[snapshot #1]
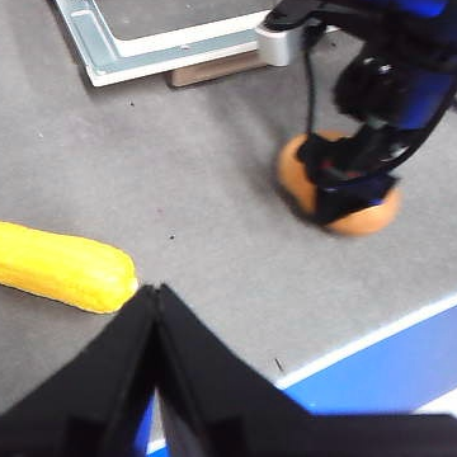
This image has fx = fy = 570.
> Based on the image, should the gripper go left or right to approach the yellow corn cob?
left
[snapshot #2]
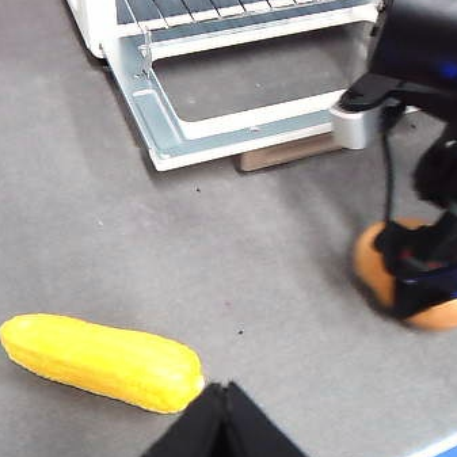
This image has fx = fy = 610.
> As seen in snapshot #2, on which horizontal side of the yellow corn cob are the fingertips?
right
